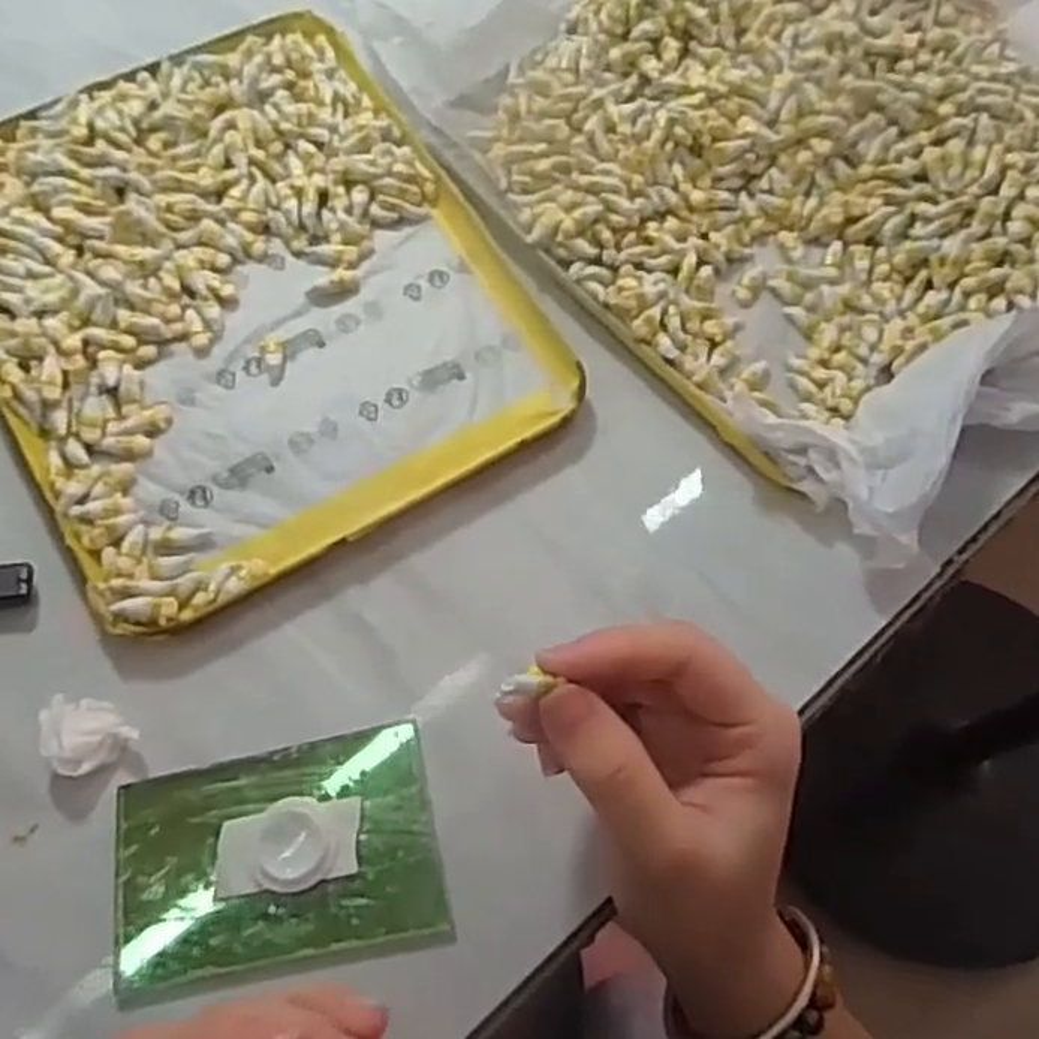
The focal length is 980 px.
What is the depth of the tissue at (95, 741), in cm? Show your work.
Endpoints: (38, 736), (139, 736)
Physical span ≈ 3.4 cm
Span in pixels = 139 - 38 = 101 px
Distance from the camera = focal length * physical span / span in pixels = 980 * 3.4 / 101 = 33.0 cm
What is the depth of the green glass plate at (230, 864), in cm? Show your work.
Endpoints: (113, 898), (436, 830)
Physical span ≈ 10.8 cm
Span in pixels = sqrt((436 - 113)^2 + (898 - 830)^2) = 330 px
Distance from the camera = focal length * physical span / span in pixels = 980 * 10.8 / 330 = 32.1 cm
